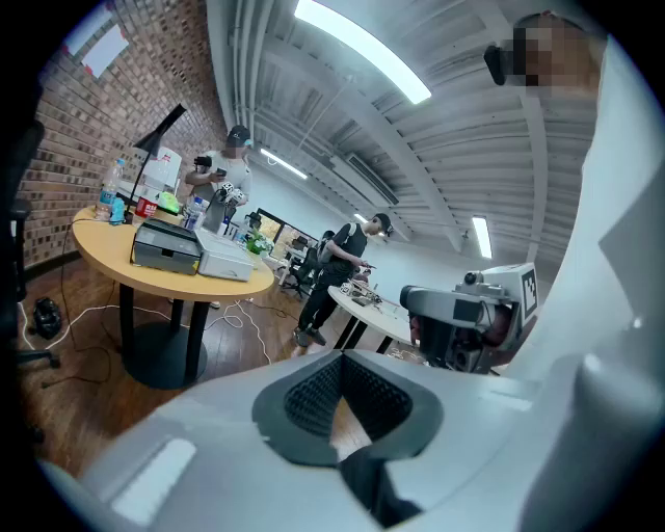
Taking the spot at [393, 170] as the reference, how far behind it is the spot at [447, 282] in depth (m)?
Approximately 0.98 m
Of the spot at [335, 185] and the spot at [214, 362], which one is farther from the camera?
The spot at [335, 185]
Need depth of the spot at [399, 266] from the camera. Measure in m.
Approximately 4.80 m
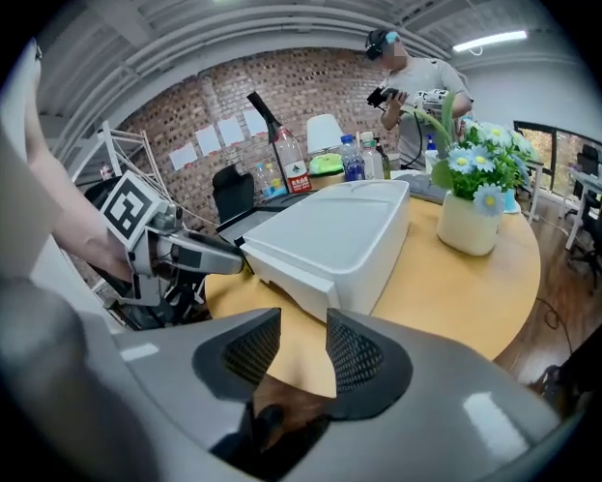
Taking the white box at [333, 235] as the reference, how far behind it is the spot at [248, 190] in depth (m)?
Approximately 1.04 m
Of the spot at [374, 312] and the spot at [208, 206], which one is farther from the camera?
The spot at [208, 206]
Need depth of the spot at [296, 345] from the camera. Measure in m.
Approximately 0.14 m
